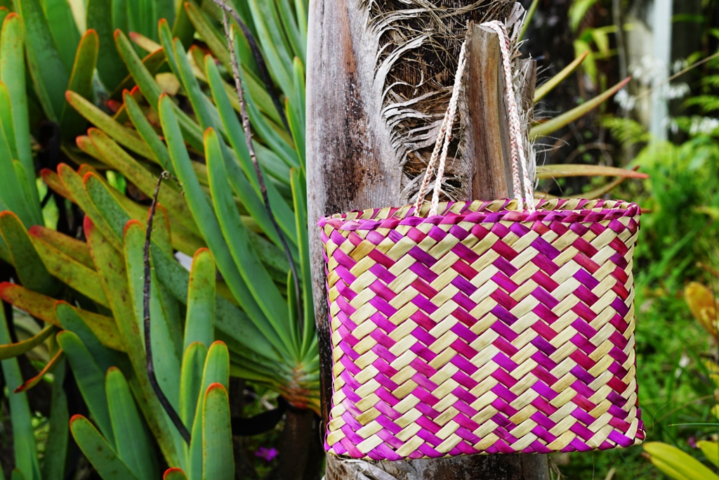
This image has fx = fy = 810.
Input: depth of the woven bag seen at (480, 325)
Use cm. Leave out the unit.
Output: 65.9
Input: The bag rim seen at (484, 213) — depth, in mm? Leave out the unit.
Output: 662
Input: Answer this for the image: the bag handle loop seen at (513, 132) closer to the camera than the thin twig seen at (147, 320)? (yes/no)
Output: yes
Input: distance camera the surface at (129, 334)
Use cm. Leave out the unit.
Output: 101.8
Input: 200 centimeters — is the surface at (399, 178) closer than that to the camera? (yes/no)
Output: yes
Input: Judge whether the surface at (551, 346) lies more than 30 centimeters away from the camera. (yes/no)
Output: yes
